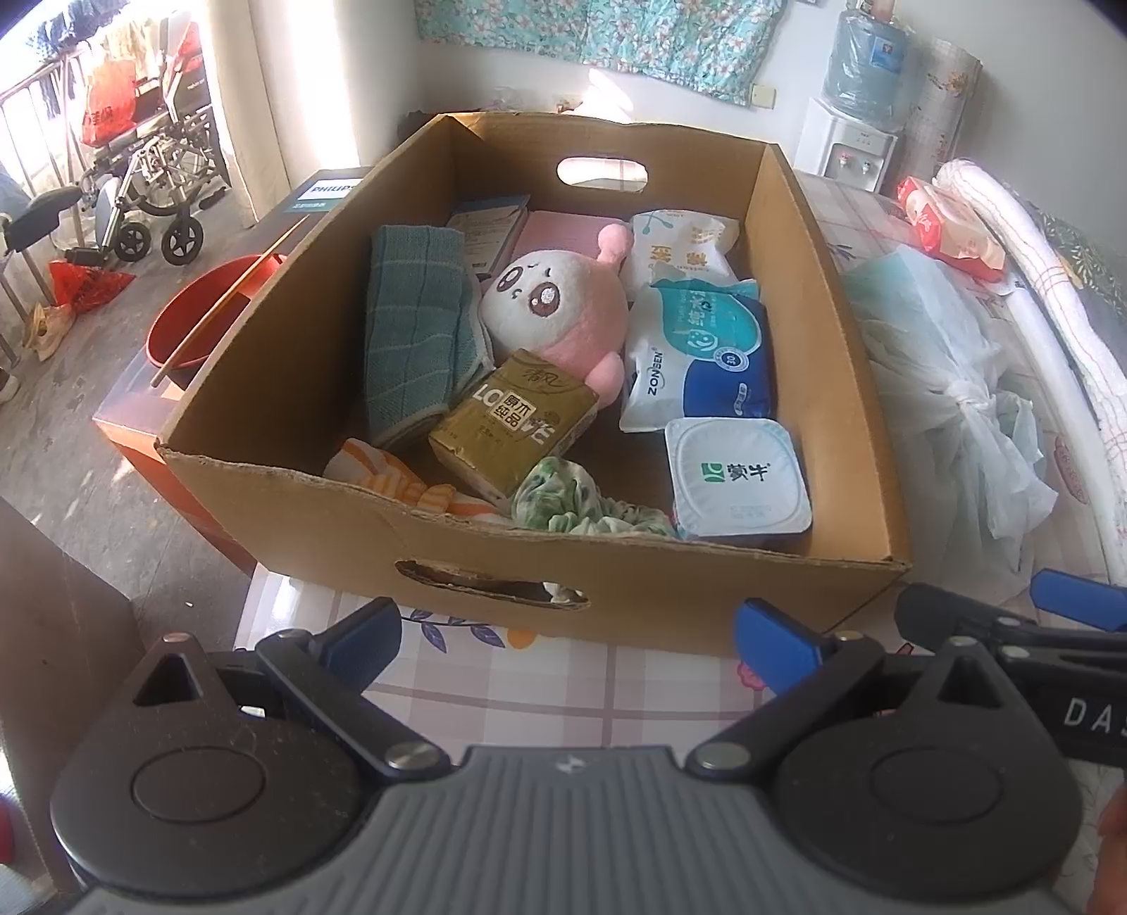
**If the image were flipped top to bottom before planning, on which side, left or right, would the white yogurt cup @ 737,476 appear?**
right

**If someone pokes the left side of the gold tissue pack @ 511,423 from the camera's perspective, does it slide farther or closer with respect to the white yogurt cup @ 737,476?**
closer

